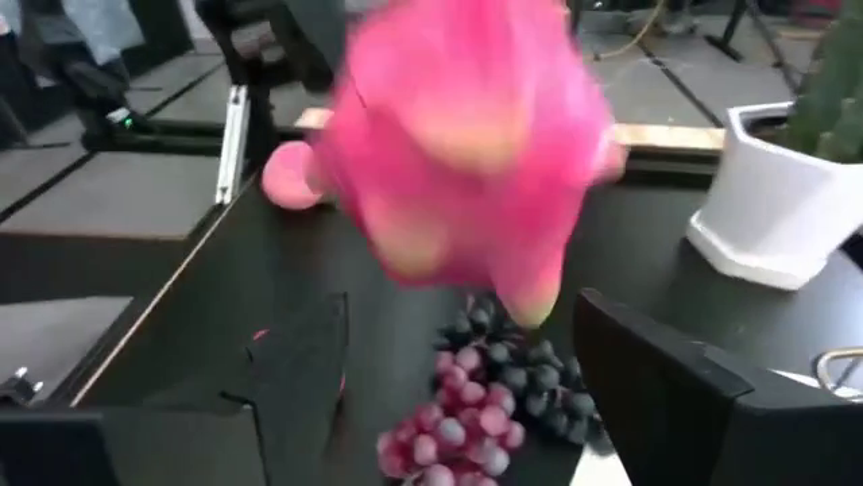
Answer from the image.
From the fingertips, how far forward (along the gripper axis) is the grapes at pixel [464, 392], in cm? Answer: 14.5 centimetres.
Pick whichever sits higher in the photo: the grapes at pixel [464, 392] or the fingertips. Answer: The fingertips.
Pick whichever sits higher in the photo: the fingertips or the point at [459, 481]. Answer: The fingertips.
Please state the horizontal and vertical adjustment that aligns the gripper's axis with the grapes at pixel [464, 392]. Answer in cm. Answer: Right 1.3 centimetres, down 14.5 centimetres.
